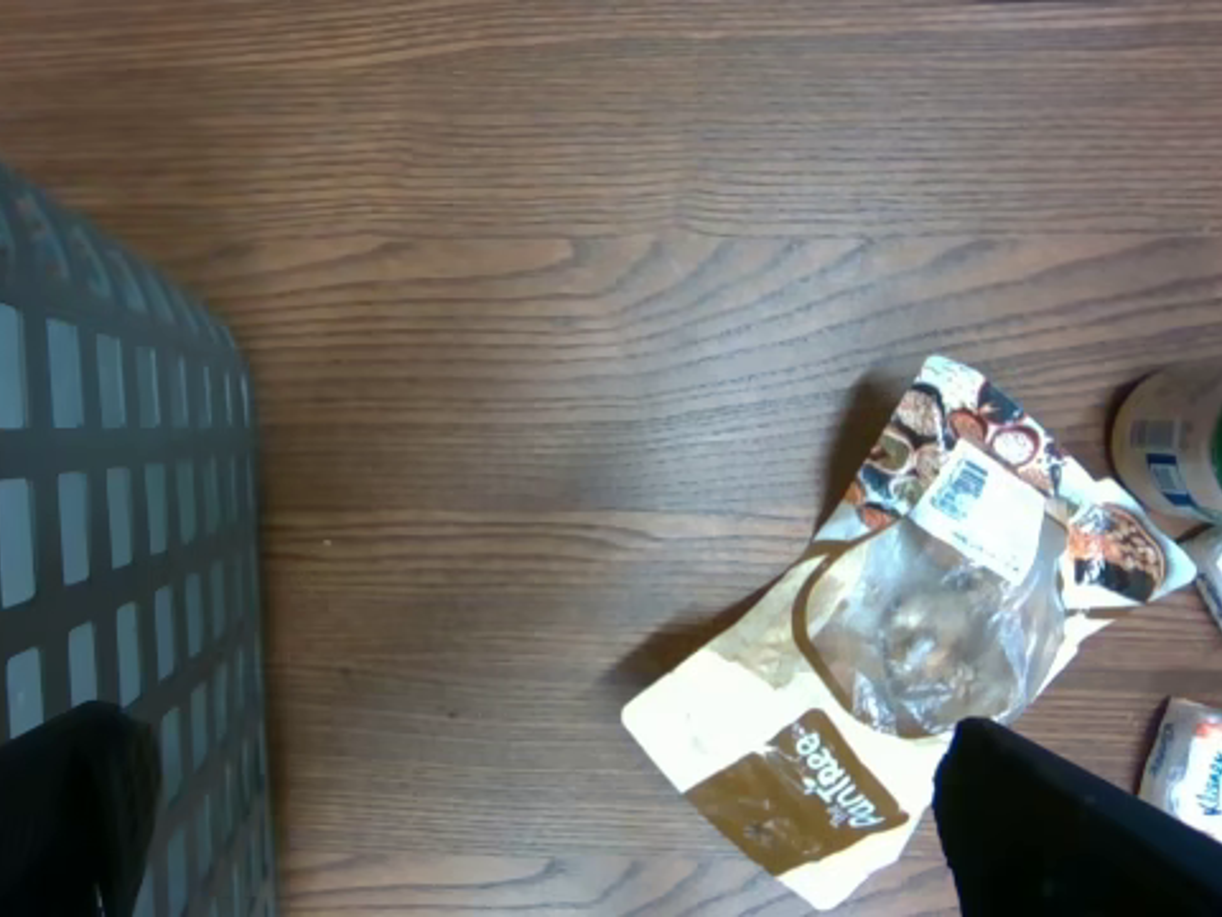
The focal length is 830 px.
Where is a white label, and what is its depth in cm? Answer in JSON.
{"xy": [978, 510], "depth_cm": 32.0}
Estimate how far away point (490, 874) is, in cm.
38.6
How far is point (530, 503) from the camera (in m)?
0.377
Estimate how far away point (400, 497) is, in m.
0.379
